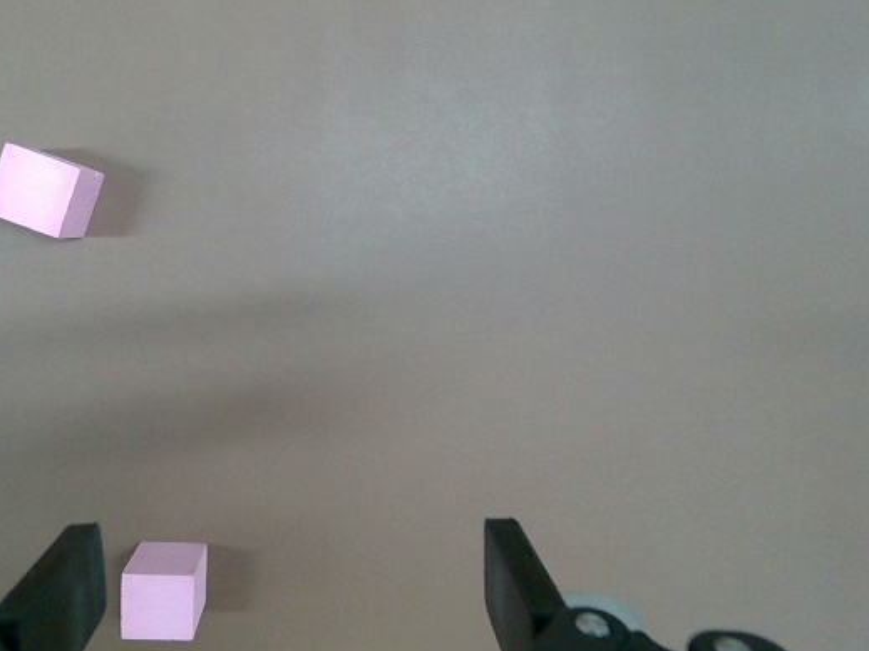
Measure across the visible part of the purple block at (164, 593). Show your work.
True span ≈ 8.0 cm
Edge pixels: (164, 543), (164, 640)
Span in pixels = 640 - 543 = 97 px
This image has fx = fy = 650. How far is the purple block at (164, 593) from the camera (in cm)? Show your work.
Distance = focal length × true span / span in pixels = 650 × 8.0 / 97 = 53.6 cm
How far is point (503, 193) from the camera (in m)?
0.572
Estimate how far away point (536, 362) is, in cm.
58.9
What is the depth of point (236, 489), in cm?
60.0
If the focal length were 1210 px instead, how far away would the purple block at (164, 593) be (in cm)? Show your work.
Distance = focal length × true span / span in pixels = 1210 × 8.0 / 97 = 99.8 cm
